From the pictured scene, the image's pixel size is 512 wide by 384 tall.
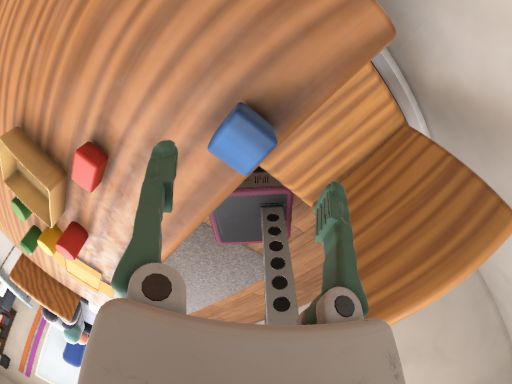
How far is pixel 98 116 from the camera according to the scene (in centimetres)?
19.6

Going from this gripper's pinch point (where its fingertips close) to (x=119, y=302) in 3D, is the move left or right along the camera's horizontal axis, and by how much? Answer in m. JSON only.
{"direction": "left", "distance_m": 0.029}

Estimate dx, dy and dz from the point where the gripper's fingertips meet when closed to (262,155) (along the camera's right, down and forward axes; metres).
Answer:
(0.009, -0.024, 0.050)

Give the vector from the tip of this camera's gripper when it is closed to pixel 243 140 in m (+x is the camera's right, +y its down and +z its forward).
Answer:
(-0.009, -0.036, 0.041)

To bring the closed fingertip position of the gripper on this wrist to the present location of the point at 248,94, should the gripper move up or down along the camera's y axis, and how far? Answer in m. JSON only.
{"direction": "up", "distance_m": 0.093}

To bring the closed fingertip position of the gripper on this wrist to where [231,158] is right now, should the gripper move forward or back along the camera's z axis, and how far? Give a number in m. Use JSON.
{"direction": "forward", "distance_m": 0.051}

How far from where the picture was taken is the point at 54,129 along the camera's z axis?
194mm

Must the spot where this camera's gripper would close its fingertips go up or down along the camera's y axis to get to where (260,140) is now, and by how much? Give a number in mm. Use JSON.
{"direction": "up", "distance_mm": 36}

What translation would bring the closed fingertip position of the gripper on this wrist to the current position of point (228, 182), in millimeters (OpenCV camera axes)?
(-33, -3, 127)

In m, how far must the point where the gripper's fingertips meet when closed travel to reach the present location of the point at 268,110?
0.108

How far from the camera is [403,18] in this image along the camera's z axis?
34.3 cm

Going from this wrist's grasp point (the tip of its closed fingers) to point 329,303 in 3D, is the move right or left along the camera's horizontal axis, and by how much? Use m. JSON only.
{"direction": "right", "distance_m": 0.029}

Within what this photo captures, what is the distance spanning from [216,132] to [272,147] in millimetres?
57

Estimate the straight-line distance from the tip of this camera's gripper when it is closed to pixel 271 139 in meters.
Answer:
0.058

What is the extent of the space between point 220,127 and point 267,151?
5.1cm

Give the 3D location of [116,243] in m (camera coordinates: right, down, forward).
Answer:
(-0.294, 0.109, 0.346)

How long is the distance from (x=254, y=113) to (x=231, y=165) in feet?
0.192

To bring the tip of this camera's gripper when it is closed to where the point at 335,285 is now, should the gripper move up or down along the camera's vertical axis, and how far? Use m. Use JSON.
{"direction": "down", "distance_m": 0.049}

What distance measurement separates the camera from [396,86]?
2.387ft

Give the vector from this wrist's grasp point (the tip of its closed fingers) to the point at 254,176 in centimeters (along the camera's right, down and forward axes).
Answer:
(-0.5, -6.8, 86.9)
